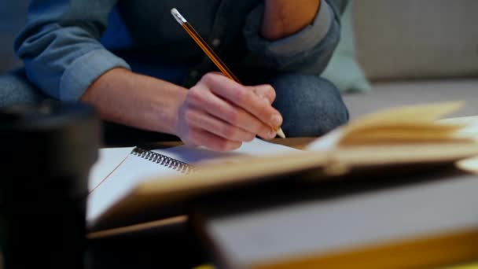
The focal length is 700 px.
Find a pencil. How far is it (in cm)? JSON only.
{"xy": [210, 53], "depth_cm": 71.8}
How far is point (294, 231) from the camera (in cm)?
43.9
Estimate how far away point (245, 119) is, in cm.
66.8
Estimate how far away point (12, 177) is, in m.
0.42
